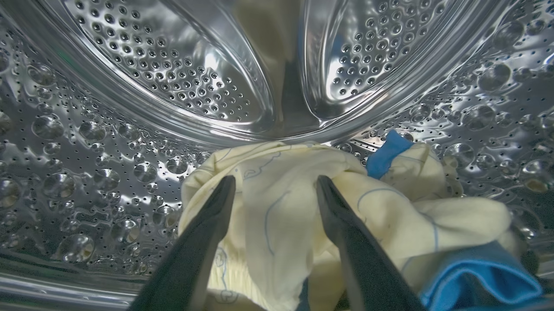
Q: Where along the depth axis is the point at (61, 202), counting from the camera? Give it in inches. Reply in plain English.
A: It's about 6.9 inches away.
